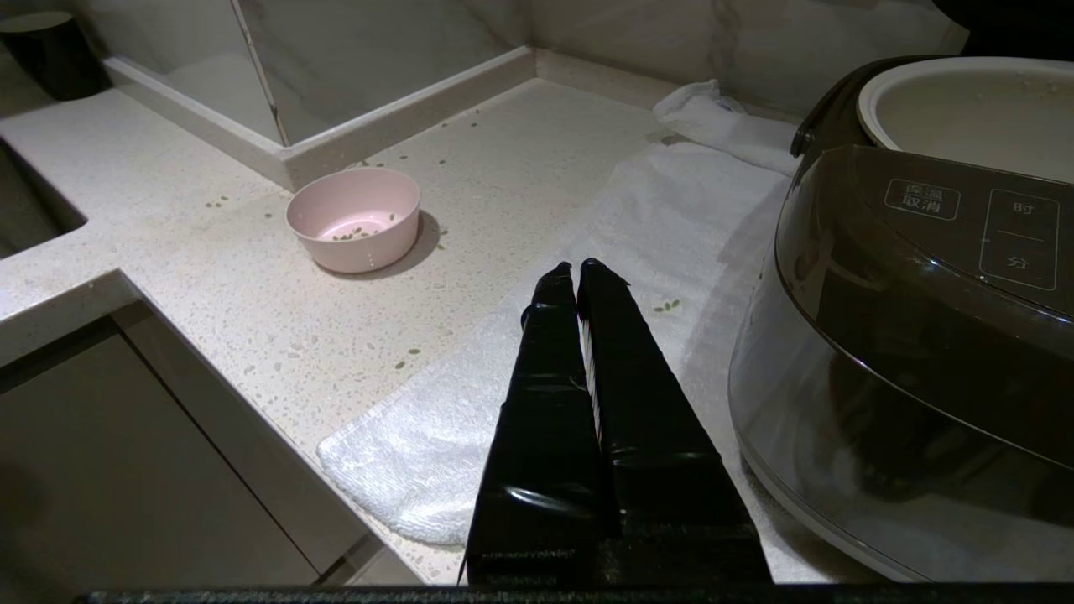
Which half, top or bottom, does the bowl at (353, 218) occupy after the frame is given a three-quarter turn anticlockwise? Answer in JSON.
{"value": "top"}
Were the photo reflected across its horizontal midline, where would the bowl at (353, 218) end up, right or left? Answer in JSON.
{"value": "left"}
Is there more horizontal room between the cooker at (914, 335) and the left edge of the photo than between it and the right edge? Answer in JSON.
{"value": "yes"}
